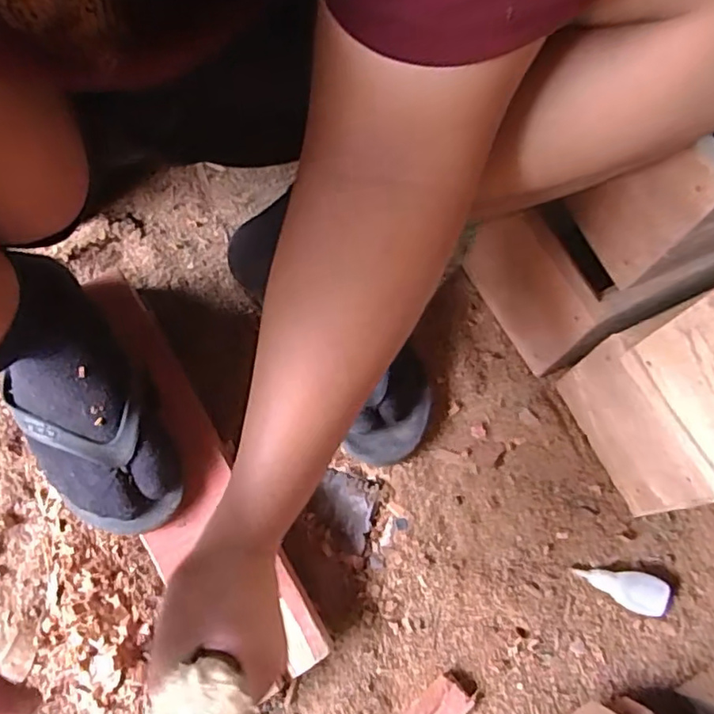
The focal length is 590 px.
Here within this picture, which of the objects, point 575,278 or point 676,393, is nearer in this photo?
point 676,393

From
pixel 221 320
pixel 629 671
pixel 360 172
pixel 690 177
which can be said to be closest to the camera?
pixel 360 172

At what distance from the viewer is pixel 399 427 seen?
1.855 ft

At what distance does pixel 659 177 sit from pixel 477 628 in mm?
380

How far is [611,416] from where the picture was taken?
0.538m

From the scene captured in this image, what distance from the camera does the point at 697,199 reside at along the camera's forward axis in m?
0.416

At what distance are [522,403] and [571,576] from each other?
0.168 m

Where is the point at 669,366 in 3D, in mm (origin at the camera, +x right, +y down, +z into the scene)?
(220, 11, 444)

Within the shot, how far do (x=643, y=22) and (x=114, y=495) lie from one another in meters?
0.446

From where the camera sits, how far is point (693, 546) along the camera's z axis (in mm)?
545

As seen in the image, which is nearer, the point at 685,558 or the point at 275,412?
the point at 275,412

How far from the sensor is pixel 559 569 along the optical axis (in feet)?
1.761

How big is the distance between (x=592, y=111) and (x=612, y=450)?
33.6 centimetres

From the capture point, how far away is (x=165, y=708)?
0.804ft

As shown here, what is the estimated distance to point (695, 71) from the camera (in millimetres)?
294

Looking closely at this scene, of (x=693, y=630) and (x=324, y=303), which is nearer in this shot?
(x=324, y=303)

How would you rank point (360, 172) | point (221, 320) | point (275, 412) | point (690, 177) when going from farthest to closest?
point (221, 320), point (690, 177), point (275, 412), point (360, 172)

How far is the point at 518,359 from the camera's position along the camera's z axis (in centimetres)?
61.4

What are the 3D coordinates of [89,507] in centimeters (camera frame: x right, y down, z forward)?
(-22.5, 12.7, 45.9)

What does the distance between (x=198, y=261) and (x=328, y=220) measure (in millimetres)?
361

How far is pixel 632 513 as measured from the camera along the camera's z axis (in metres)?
0.555

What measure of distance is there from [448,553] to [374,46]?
42.1 cm

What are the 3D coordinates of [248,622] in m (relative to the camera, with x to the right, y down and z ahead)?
(-0.062, 0.150, 0.308)
